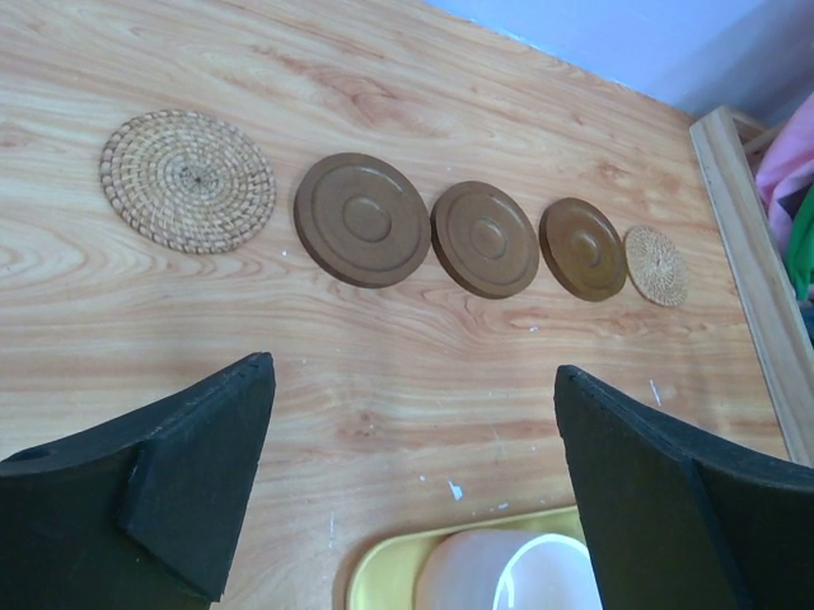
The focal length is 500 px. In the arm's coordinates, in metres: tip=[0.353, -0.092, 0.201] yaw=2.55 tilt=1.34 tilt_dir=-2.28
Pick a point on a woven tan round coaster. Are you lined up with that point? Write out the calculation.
Woven tan round coaster: pixel (187, 181)
Spot straight below the gripper: (273, 452)
Error right in the picture ~ -0.083 m
Error up in the picture ~ 0.165 m
Picture right, in the arm's axes = (cos(yaw), sin(yaw)) = (cos(2.55), sin(2.55)) = (-0.830, 0.558)
Picture up, in the arm's axes = (-sin(yaw), cos(yaw)) = (-0.558, -0.830)
Move = error right * picture right + error up * picture up = -0.083 * (-0.830, 0.558) + 0.165 * (-0.558, -0.830) = (-0.023, -0.183) m
New position = tip + move = (0.353, -0.092) + (-0.023, -0.183) = (0.330, -0.275) m
Length of the move = sqrt((-0.023)**2 + (-0.183)**2) = 0.184 m
Lined up (within 0.02 m)? 0.184 >= 0.02, so no
